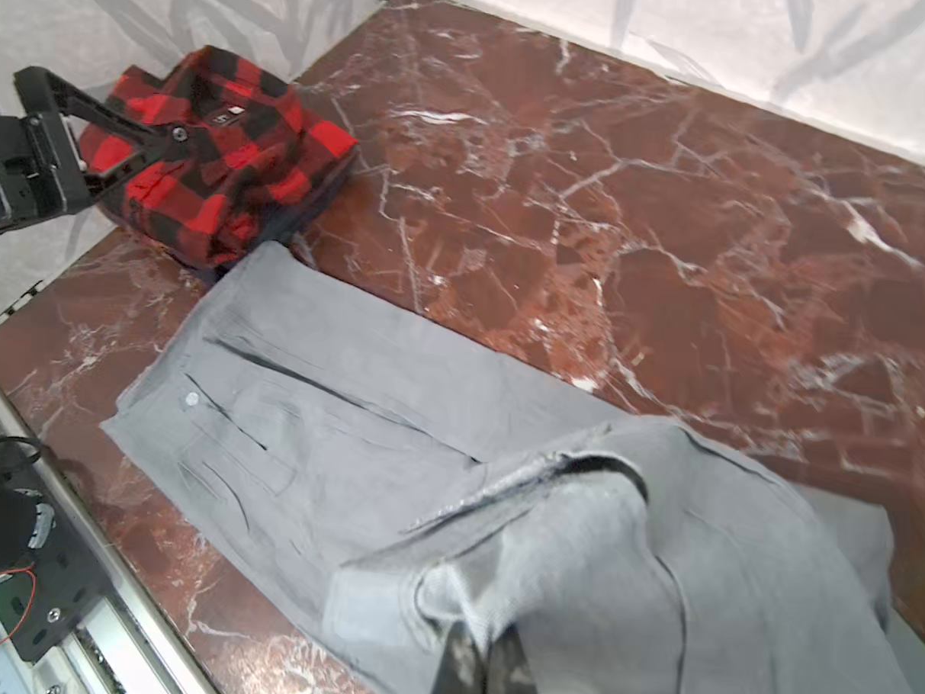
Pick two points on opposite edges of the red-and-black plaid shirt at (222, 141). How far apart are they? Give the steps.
True size ≈ 20.3 cm
Edges: (161, 244), (265, 71)
Apparent size = √((265 - 161)² + (244 - 71)²) = 202 px
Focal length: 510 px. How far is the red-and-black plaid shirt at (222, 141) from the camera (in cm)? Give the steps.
Depth = focal length · true size / apparent size = 510 · 20.3 / 202 = 51.3 cm
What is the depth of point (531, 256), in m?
0.505
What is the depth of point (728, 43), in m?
0.569
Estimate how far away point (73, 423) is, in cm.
48.8
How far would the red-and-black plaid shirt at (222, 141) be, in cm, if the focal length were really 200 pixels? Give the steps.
Depth = focal length · true size / apparent size = 200 · 20.3 / 202 = 20.1 cm
